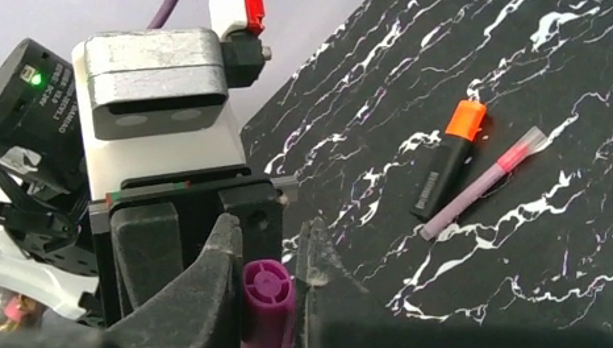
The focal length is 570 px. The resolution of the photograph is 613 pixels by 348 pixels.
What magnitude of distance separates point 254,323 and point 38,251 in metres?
0.261

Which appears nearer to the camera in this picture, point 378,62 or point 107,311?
point 107,311

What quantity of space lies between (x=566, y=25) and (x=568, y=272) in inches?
8.33

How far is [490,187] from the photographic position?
1.435 ft

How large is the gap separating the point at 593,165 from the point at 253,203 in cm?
28.5

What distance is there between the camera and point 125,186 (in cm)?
20.5

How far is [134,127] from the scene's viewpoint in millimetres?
192

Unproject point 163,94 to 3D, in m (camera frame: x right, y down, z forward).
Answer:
(-0.042, -0.024, 0.170)

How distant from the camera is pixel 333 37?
0.707m

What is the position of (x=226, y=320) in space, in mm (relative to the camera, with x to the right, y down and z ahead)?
(-12, 22, 87)

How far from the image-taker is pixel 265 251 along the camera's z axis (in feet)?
0.693

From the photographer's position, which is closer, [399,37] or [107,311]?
[107,311]

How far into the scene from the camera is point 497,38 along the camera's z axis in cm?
50.9

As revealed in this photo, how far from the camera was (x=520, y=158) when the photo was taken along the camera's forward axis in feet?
1.401

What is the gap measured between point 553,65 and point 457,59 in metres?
0.099

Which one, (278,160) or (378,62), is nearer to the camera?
(378,62)

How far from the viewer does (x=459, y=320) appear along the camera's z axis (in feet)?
1.327
